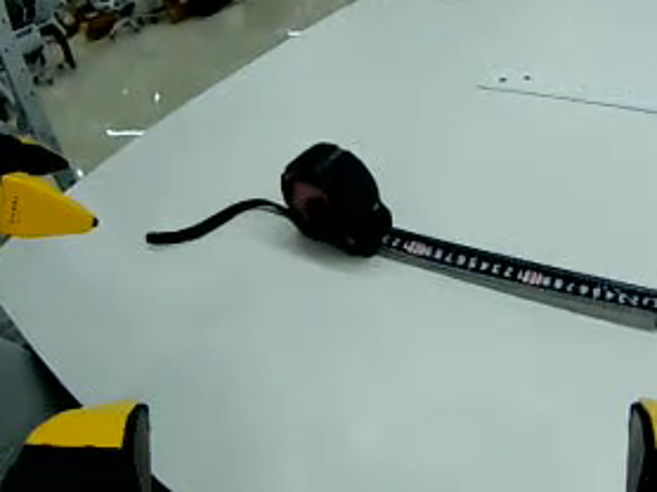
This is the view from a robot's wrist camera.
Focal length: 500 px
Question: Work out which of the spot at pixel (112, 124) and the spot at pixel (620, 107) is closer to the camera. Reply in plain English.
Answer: Of the spot at pixel (112, 124) and the spot at pixel (620, 107), the lower depth value goes to the spot at pixel (620, 107).

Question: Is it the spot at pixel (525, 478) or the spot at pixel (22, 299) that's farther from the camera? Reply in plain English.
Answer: In this photo, of the spot at pixel (525, 478) and the spot at pixel (22, 299), the more distant one is the spot at pixel (22, 299).

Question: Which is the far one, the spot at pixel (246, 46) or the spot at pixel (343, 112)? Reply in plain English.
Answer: Comparing how far the spot at pixel (246, 46) and the spot at pixel (343, 112) are from the camera, the farther is the spot at pixel (246, 46).

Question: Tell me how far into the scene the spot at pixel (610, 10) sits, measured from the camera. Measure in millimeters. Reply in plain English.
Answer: The camera is separated from the spot at pixel (610, 10) by 750 millimetres.

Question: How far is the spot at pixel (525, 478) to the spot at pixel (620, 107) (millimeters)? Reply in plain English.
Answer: A string stretched from the spot at pixel (525, 478) to the spot at pixel (620, 107) would measure 455 millimetres.

